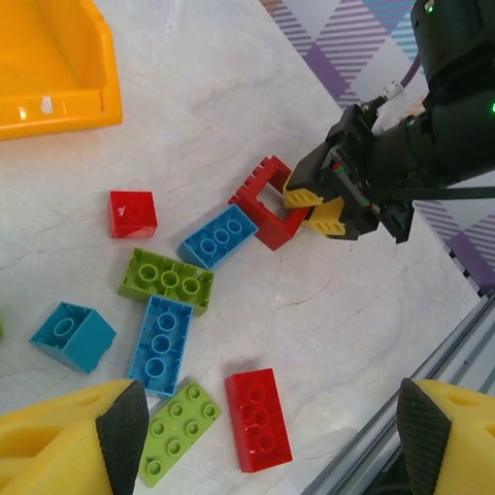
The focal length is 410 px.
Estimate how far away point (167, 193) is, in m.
0.353
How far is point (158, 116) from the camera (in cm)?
38.7
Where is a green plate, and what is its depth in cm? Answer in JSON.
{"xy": [179, 431], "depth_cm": 26.4}
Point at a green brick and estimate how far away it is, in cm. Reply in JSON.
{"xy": [165, 281], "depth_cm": 30.3}
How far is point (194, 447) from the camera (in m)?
0.272
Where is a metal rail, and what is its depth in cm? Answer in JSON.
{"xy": [440, 371], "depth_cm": 40.4}
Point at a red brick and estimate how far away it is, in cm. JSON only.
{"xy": [258, 418], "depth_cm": 28.1}
